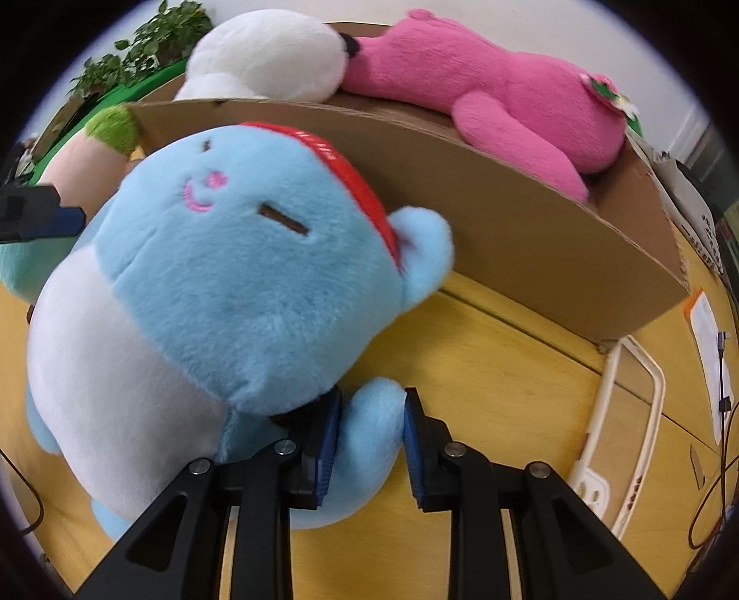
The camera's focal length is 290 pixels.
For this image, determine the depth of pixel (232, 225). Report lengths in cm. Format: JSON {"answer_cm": 7.3}
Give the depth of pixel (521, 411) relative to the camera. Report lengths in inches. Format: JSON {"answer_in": 5.6}
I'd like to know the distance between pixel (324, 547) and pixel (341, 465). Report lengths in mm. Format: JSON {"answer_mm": 71}
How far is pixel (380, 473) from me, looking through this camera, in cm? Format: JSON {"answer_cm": 9.4}
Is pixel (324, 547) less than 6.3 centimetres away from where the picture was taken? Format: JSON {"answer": false}
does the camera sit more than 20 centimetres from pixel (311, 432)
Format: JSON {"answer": false}
